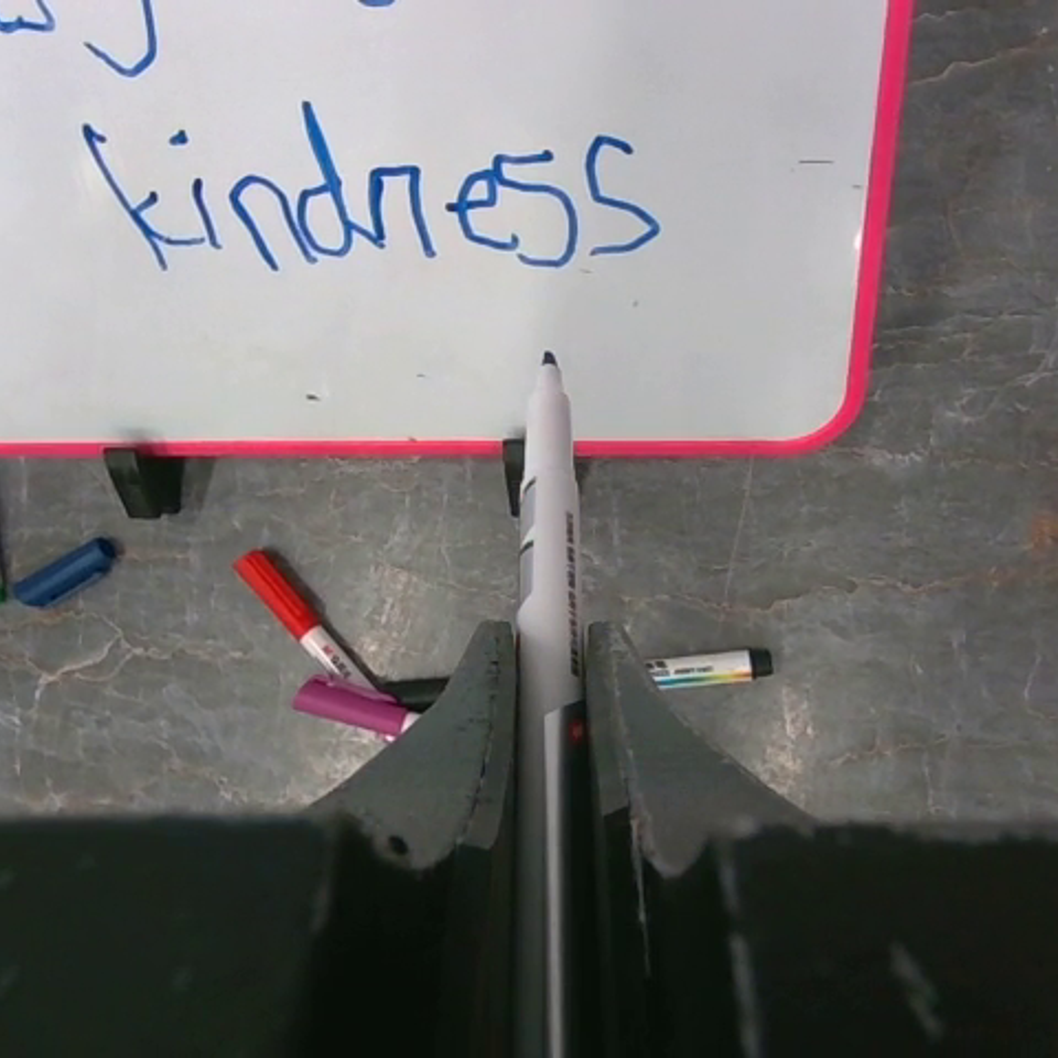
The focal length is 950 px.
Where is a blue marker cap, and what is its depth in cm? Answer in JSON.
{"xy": [45, 589], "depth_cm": 37.8}
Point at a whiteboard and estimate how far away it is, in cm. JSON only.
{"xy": [199, 225], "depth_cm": 29.6}
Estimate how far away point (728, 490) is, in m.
0.350
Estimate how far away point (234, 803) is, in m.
0.371
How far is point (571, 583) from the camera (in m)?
0.148
